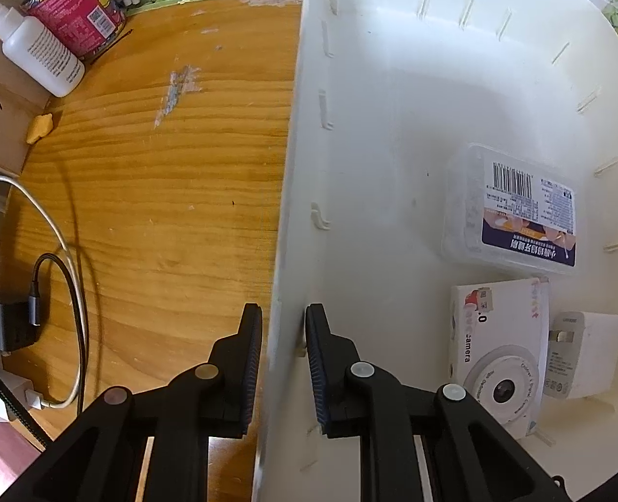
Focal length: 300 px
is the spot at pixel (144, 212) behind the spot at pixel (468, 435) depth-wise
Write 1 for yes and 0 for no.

1

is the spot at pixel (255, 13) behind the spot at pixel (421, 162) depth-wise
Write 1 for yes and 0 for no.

1

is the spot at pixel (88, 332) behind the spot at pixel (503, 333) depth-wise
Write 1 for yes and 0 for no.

1

